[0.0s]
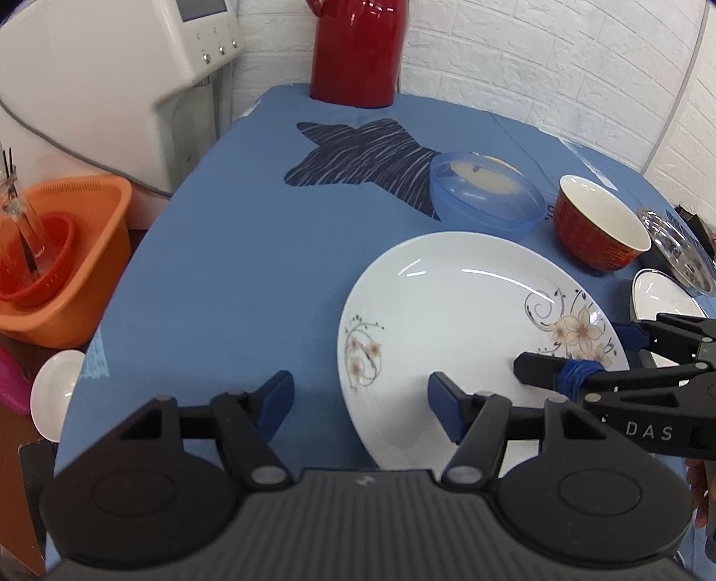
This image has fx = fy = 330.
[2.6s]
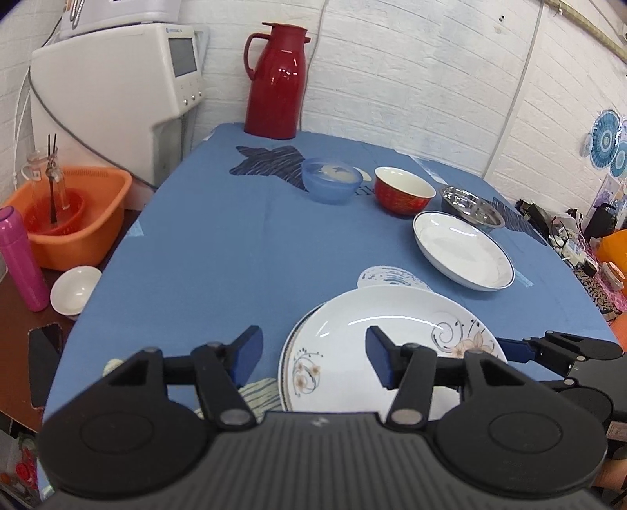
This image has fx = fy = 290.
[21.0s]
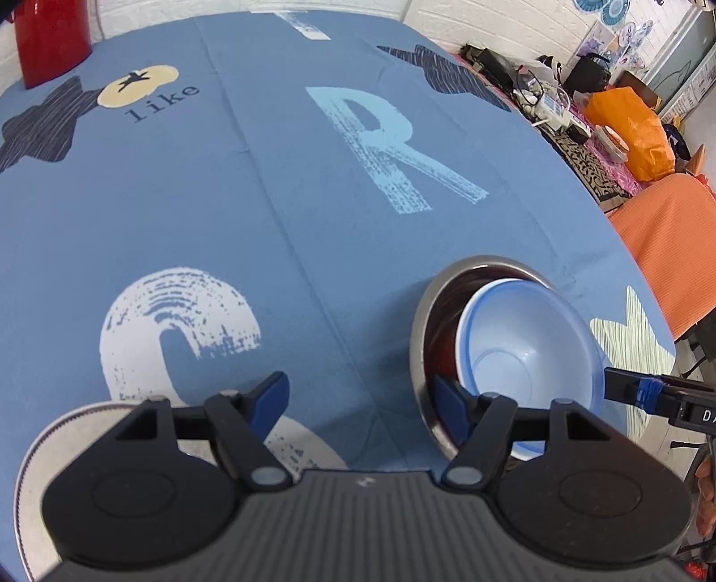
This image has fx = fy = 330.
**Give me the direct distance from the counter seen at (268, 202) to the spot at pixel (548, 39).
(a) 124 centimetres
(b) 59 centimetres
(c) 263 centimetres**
a

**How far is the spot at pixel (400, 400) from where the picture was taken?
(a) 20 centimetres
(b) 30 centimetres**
a

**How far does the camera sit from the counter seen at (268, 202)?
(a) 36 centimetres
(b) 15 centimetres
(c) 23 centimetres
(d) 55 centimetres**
c

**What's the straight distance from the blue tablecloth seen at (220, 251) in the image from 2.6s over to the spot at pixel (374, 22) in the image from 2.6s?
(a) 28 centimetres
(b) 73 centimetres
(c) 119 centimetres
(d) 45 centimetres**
b

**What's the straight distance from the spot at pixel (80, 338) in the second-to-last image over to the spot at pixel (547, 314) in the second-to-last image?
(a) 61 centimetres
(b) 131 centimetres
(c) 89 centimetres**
a

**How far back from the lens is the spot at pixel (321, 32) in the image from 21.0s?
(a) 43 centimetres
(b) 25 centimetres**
a

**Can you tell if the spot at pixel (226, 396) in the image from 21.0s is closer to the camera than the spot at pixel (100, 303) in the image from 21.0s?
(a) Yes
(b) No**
a

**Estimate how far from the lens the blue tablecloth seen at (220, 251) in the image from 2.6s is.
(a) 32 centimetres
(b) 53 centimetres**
a

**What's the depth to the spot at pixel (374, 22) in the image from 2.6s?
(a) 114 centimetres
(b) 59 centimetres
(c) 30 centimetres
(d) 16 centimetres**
b

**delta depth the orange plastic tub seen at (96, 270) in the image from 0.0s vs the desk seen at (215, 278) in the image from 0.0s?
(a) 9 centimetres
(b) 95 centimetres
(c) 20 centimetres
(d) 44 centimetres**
a

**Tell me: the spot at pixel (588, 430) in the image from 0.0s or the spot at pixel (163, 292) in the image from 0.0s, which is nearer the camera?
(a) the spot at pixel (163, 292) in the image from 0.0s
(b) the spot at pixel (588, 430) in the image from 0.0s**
b

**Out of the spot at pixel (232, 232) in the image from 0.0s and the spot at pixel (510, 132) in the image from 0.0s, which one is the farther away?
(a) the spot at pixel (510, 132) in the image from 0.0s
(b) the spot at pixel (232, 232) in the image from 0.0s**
a

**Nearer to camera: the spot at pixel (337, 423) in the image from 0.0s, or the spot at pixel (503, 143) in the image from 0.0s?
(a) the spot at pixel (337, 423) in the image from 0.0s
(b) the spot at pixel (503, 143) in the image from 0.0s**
a

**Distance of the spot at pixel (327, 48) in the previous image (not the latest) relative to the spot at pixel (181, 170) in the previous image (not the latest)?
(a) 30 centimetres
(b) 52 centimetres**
b

